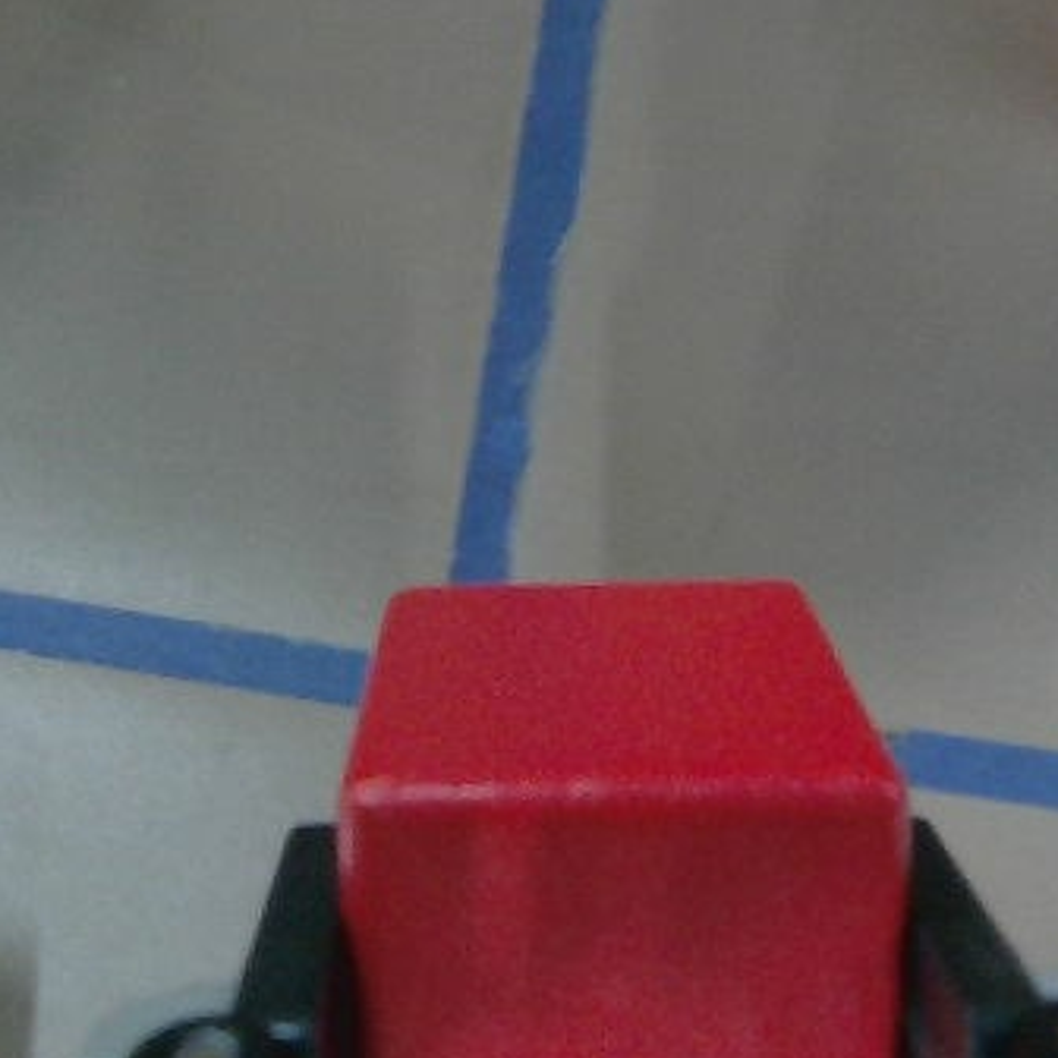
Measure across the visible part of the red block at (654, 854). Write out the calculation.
Actual size ≈ 5.0 cm
Opposite edges: (341, 854), (905, 854)
Apparent size = 905 − 341 = 564 px
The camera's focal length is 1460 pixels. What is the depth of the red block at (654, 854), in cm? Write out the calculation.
Distance = focal length × actual size / apparent size = 1460 × 5.0 / 564 = 12.9 cm
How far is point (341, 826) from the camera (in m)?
0.131
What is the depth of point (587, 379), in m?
0.221
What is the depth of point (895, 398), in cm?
21.9
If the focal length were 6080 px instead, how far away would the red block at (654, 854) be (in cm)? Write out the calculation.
Distance = focal length × actual size / apparent size = 6080 × 5.0 / 564 = 53.9 cm
